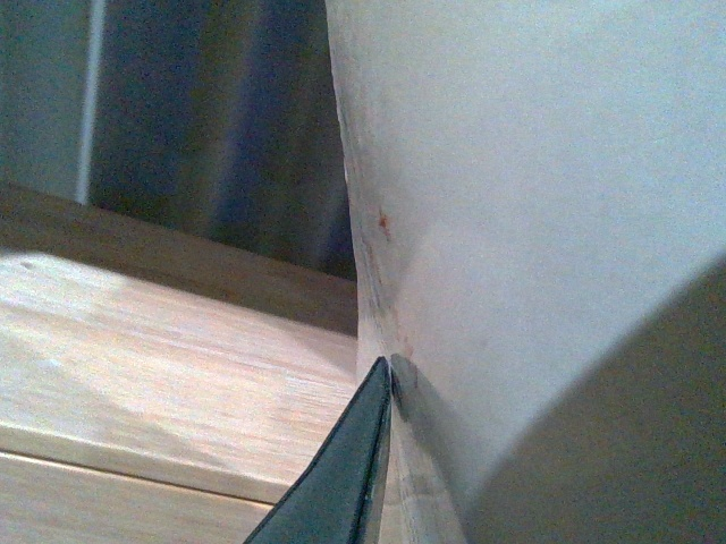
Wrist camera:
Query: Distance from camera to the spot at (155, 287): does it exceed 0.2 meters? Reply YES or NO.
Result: YES
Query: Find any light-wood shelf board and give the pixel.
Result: (171, 375)
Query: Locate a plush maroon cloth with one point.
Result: This image doesn't seem to have a plush maroon cloth in it.
